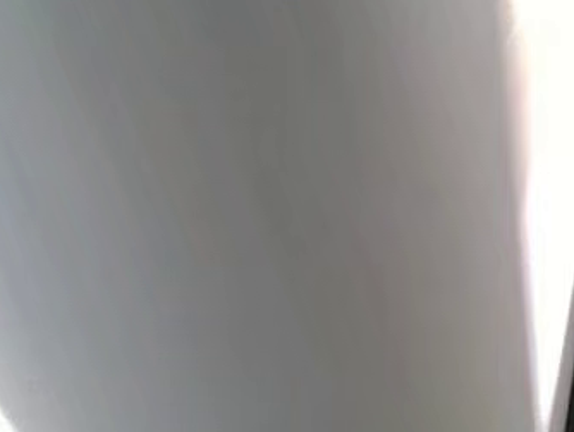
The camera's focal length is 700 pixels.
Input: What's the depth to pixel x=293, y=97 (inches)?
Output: 3.6 inches
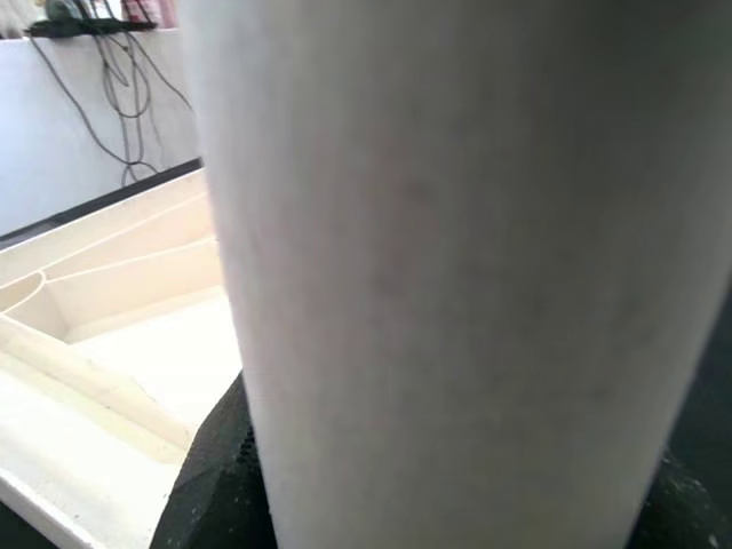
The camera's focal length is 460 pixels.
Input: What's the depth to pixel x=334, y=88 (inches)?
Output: 1.8 inches
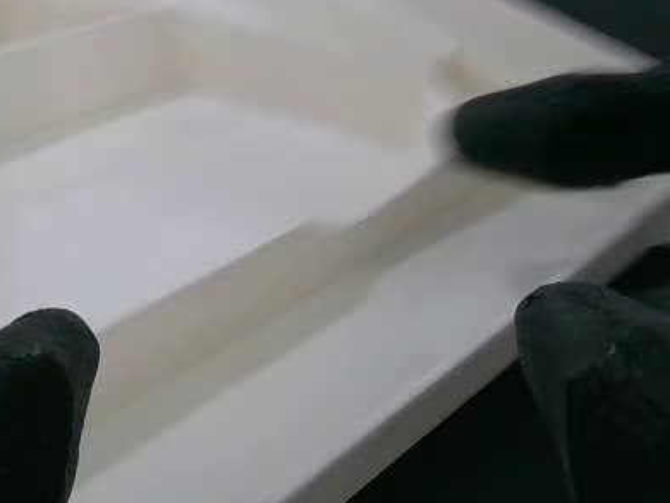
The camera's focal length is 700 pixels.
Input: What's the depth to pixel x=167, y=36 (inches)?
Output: 10.5 inches
